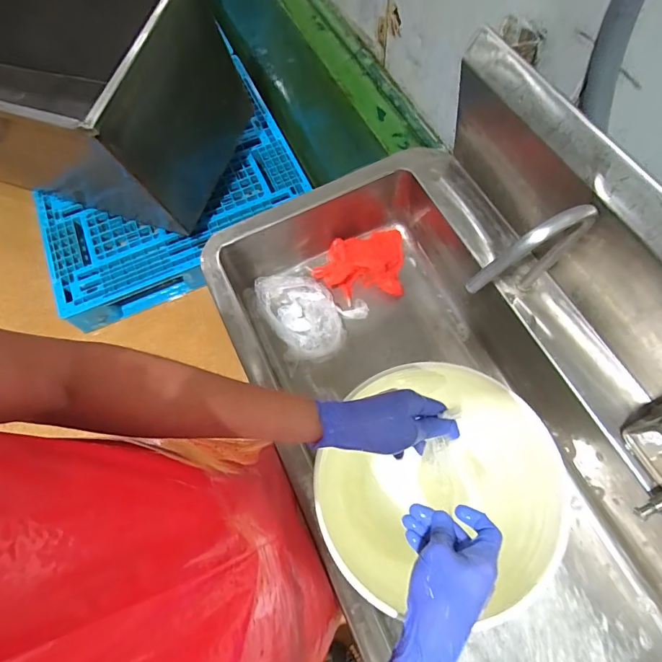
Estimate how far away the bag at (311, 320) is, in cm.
88.6
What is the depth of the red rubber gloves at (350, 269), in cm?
93.3
